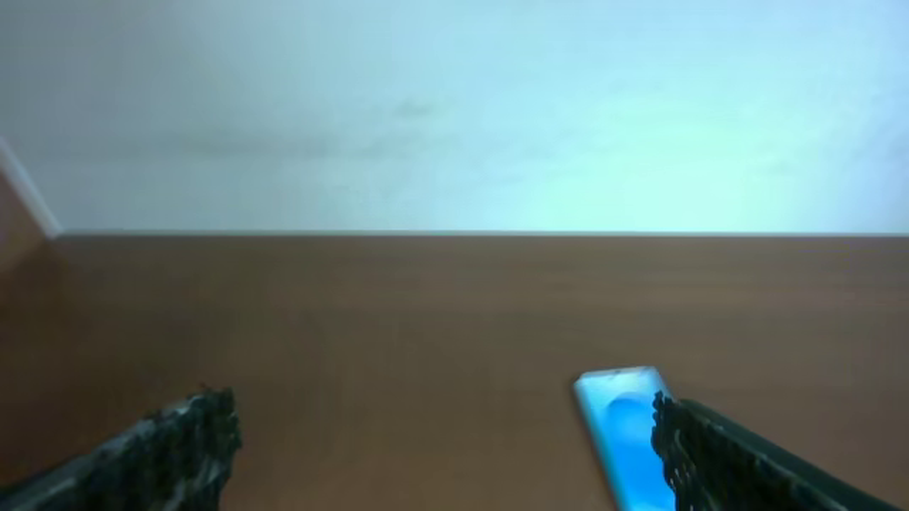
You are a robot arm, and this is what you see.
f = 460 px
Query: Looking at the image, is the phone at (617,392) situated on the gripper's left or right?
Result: Compared with the jaws, the phone at (617,392) is off to the right.
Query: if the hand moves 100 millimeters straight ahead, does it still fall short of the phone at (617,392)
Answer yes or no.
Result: yes
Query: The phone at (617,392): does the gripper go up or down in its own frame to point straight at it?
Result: For pointing at the phone at (617,392), the required vertical shift in the gripper's own frame is down.
